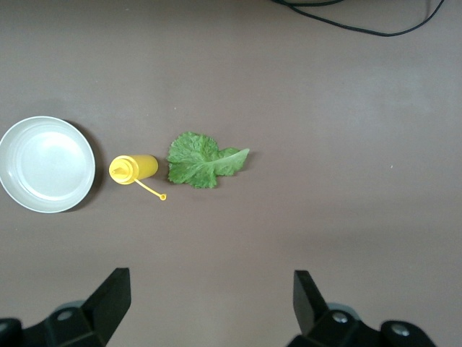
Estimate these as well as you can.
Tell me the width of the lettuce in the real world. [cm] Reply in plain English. The lettuce is approximately 14.2 cm in width.
